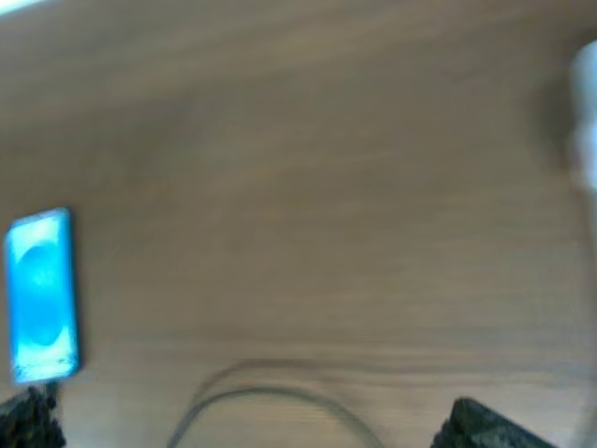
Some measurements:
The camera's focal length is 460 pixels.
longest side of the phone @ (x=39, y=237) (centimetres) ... 16.2
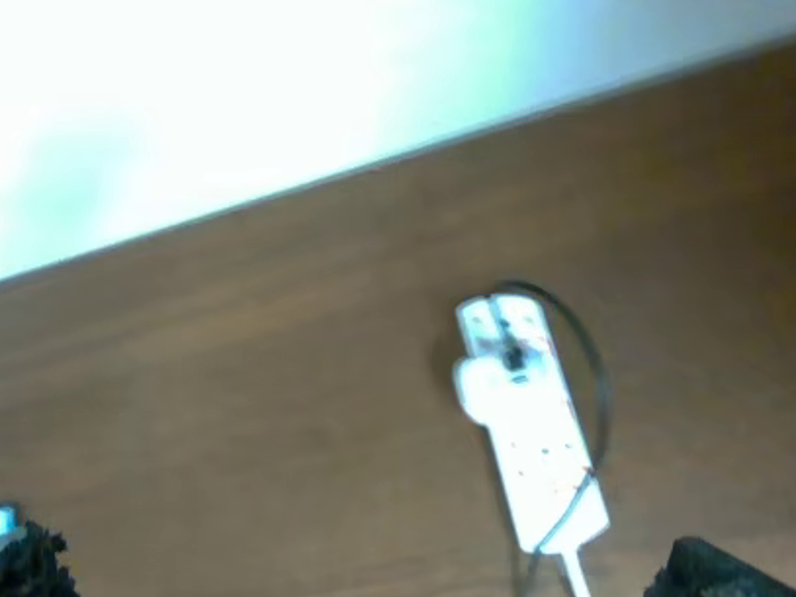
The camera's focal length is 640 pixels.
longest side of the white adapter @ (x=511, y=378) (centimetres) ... 21.2
